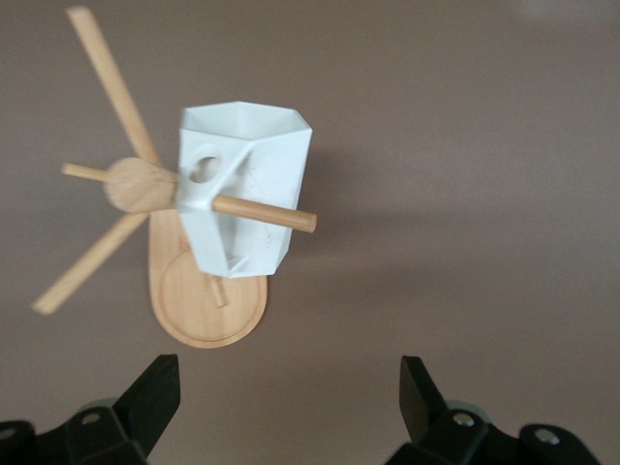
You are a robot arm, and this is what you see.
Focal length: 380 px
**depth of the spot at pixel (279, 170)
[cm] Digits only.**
22.4

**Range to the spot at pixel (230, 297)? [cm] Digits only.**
46.0

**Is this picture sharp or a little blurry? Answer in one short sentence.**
The picture is a little blurry.

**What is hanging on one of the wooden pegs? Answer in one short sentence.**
A white faceted cup is hanging on one of the wooden pegs.

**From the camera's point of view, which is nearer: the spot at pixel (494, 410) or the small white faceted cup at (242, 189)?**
small white faceted cup at (242, 189)

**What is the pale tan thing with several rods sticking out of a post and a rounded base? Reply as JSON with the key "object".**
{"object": "wooden mug tree"}

